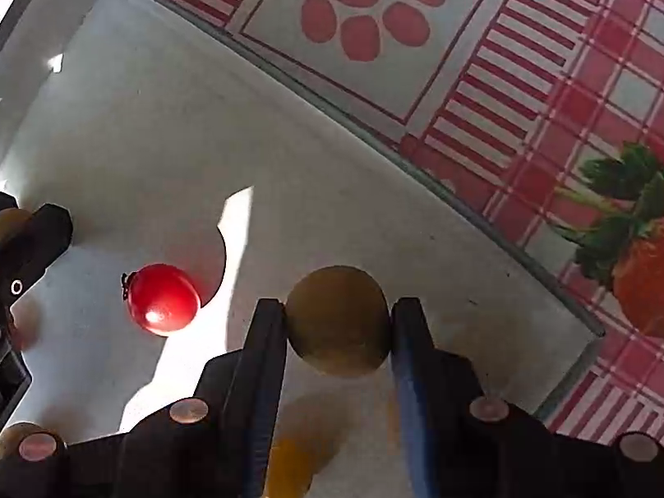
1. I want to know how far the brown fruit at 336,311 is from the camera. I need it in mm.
Approximately 107 mm.
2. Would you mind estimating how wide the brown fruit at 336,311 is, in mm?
Approximately 23 mm.
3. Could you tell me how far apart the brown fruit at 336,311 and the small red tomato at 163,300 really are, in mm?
Approximately 59 mm.
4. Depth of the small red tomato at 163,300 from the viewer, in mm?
Approximately 138 mm.
